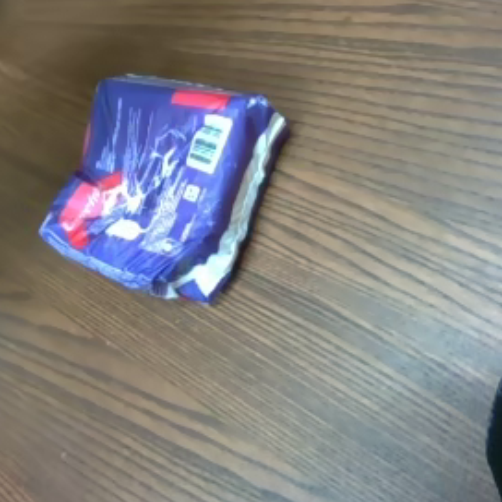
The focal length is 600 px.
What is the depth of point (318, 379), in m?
0.34
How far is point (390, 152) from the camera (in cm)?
35.6
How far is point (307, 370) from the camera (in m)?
0.35
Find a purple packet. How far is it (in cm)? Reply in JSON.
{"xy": [150, 216], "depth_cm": 35.5}
